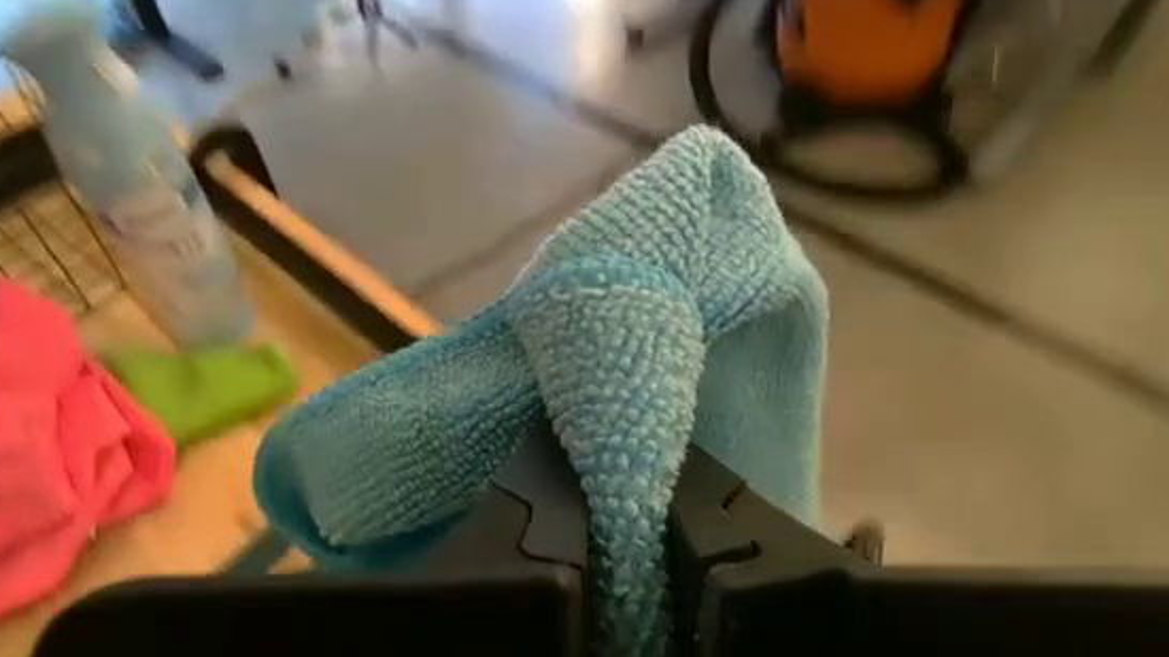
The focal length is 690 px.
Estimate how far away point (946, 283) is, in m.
1.696
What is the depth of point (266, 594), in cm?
3.4
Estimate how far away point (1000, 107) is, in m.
2.081
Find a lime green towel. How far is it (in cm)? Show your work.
Position in the image: (211, 388)
Opposite edges: (136, 399), (291, 393)
Size in the image = sqrt((291 - 136)**2 + (399 - 393)**2) = 155 px
True size ~ 9.7 cm
Distance from the camera = focal length * true size / size in the image = 690 * 9.7 / 155 = 43.2 cm
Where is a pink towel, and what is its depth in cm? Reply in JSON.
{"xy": [41, 451], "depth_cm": 37.8}
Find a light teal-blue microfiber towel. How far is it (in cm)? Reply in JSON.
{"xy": [649, 339], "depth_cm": 8.9}
